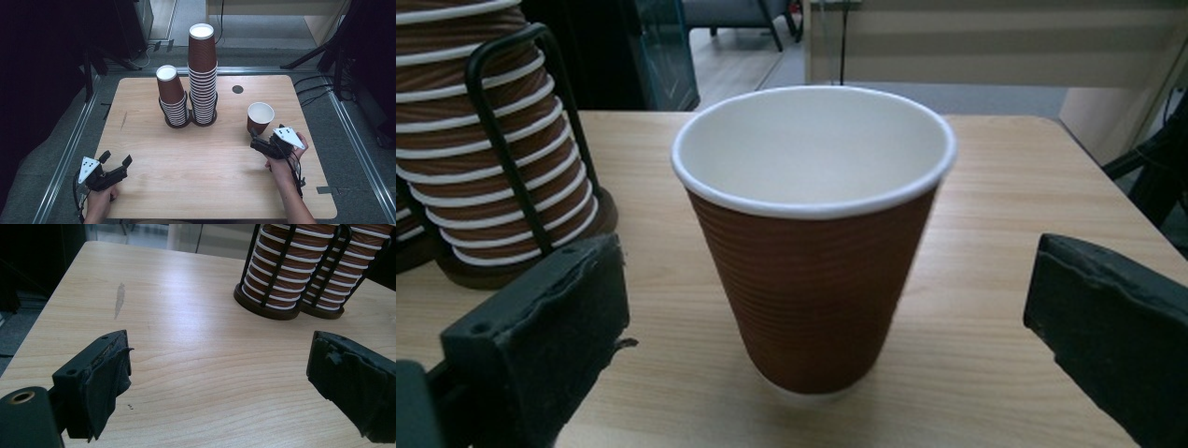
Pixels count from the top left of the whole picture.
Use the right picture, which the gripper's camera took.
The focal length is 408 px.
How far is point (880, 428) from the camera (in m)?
0.161
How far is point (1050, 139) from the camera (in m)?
0.353
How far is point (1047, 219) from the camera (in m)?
0.262
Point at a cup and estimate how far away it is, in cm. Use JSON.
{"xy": [813, 232], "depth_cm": 10.1}
